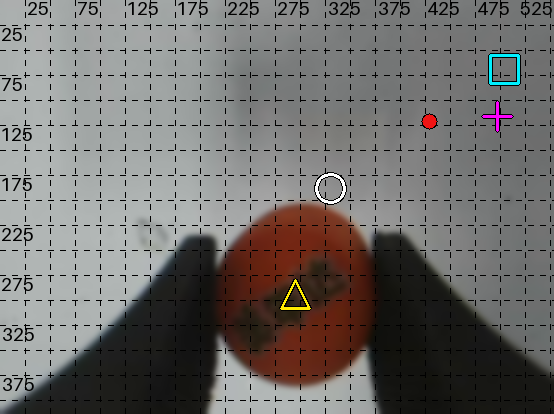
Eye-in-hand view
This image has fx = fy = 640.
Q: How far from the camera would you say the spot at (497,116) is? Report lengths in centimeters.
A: Roughly 13.8 centimeters.
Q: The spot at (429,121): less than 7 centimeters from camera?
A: No.
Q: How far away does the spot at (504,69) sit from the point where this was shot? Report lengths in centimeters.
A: Roughly 13.4 centimeters.
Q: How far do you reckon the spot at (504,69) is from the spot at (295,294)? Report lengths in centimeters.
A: Roughly 6.9 centimeters.
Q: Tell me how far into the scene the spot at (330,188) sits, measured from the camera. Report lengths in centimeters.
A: Roughly 14.8 centimeters.
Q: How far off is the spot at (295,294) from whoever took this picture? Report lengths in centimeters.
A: Roughly 10.8 centimeters.
